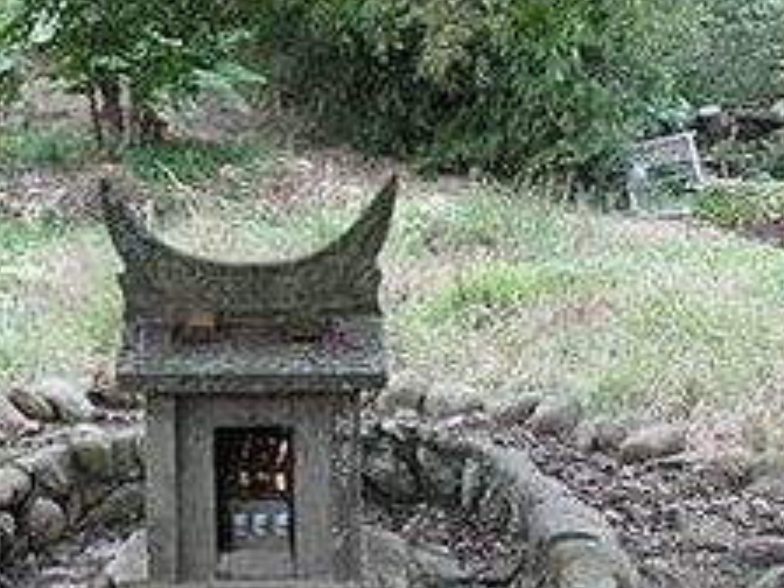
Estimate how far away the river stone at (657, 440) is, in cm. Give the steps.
Edge pixels: (619, 449), (686, 436)
Actual size ≈ 26.2 cm
Size in the image = √((686 - 619)² + (449 - 436)²) = 68 px
Focal length ≈ 1680 px
Distance from the camera = focal length × actual size / size in the image = 1680 × 26.2 / 68 = 647.3 cm
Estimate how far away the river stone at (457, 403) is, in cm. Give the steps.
Edge pixels: (422, 405), (484, 406)
Actual size ≈ 26.5 cm
Size in the image = √((484 - 422)² + (406 - 405)²) = 62 px
Distance from the camera = focal length × actual size / size in the image = 1680 × 26.5 / 62 = 718.1 cm
